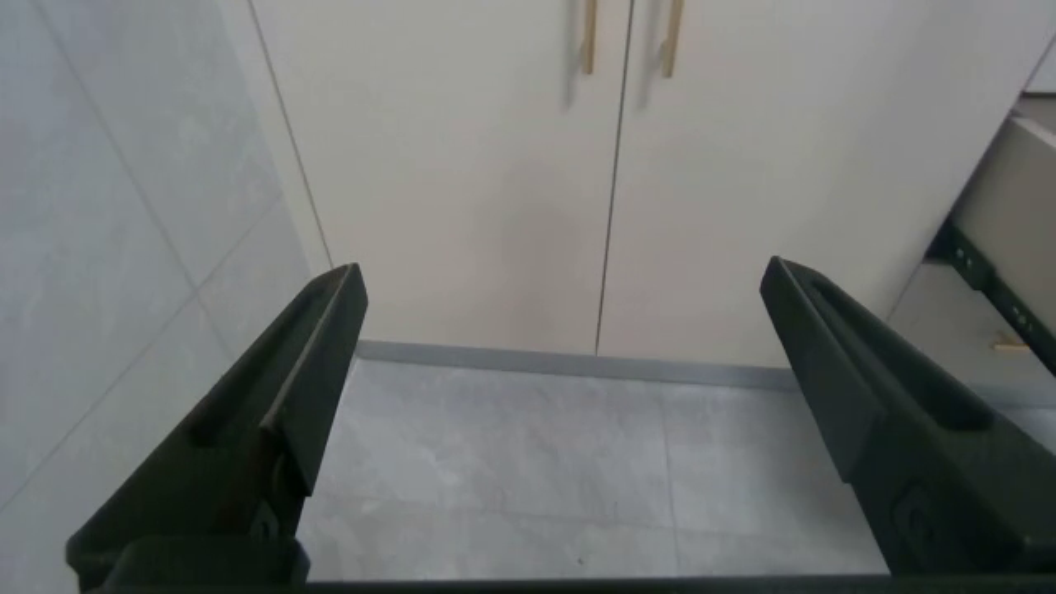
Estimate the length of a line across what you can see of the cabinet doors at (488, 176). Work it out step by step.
Actual size ≈ 40.3 cm
Opposite edges: (307, 176), (611, 176)
Size in pixels = 611 - 307 = 304 px
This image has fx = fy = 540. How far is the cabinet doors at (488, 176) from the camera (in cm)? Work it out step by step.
Depth = focal length × actual size / size in pixels = 540 × 40.3 / 304 = 71.6 cm
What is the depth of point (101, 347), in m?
0.45
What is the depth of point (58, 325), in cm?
40.5
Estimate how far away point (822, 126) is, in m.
0.62
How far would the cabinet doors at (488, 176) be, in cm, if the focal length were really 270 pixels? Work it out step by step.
Depth = focal length × actual size / size in pixels = 270 × 40.3 / 304 = 35.8 cm
